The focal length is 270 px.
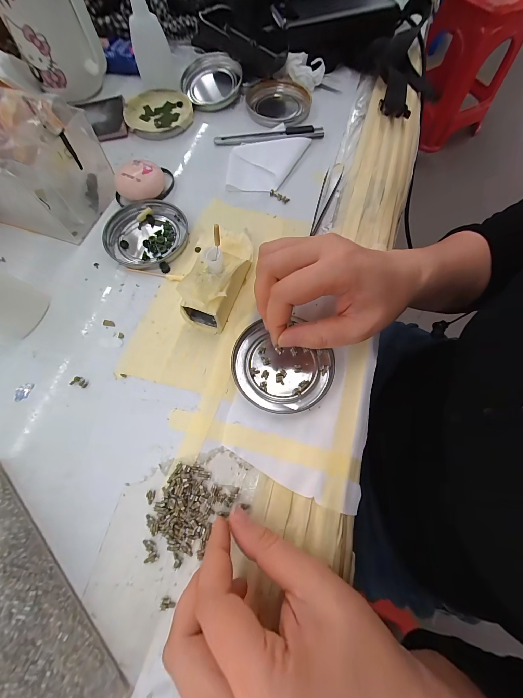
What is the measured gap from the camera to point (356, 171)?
0.969ft

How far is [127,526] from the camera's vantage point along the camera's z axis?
18.5cm

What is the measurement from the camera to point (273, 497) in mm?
189

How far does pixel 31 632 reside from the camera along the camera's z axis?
0.152 metres

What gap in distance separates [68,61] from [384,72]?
36.9 cm

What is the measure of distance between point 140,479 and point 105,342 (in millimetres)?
115

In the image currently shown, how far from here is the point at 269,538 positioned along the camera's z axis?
0.159 m

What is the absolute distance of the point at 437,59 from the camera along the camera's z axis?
144.5cm

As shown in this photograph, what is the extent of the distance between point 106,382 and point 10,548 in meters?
0.110

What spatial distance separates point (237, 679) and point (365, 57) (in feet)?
1.916

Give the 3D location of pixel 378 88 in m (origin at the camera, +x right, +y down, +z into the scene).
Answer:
(0.149, -0.332, 0.349)

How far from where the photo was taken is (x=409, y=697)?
12.2cm

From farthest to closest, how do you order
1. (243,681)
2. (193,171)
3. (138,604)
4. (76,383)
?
(193,171)
(76,383)
(138,604)
(243,681)

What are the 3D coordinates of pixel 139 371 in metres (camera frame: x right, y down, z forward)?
(-0.099, 0.018, 0.223)

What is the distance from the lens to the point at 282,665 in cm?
11.1

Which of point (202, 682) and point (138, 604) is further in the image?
point (138, 604)

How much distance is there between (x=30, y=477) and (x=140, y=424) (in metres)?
0.081

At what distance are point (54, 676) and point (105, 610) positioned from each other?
3.0cm

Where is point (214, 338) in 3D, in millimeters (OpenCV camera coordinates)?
(-40, -9, 233)

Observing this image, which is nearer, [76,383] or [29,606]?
[29,606]

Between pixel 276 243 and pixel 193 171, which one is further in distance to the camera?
pixel 193 171

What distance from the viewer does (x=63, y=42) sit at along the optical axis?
0.983 ft

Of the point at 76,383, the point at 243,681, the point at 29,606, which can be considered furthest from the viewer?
the point at 76,383
